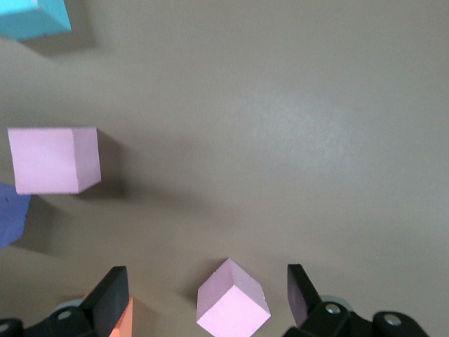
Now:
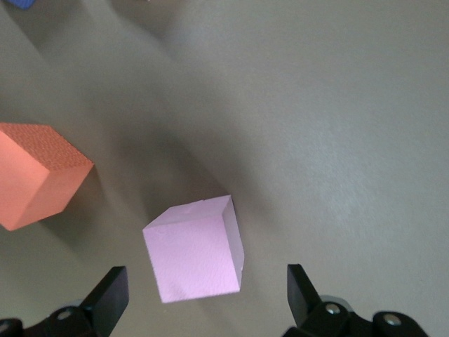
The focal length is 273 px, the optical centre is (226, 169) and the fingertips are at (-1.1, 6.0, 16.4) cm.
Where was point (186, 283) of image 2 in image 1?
[240, 332]
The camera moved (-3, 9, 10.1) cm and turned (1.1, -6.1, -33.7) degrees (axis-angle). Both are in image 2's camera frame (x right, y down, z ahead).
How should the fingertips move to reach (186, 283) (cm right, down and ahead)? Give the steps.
Same point in image 1: (240, 332)
Lens distortion: small
With the camera's turn undone = (240, 332) rotated by (-1.1, 6.1, 33.7) degrees = (173, 326)
Shift in y = 326 − 283 = 43 px
Pixels from centre = 326 − 169 = 157 px
Depth = (focal length × move down − pixels from centre × move ahead) ÷ shift = (273 × 9 − 157 × 10.1) ÷ 43 = (2457 − 1585.7) ÷ 43 = 871.3 ÷ 43 = 20.3 cm
Right of the camera = (x − centre x) × depth ÷ focal length = (186 − 226) × 20.3 ÷ 273 = -3.0 cm
Down from the camera = (y − centre y) × depth ÷ focal length = (283 − 169) × 20.3 ÷ 273 = 8.5 cm
Offset = (right, down, depth) − fingertips = (-3.0, 8.5, 20.3) − (-1.1, 6.0, 16.4) = (-1.9, 2.5, 3.9) cm
Is that point where the fingertips would close? no
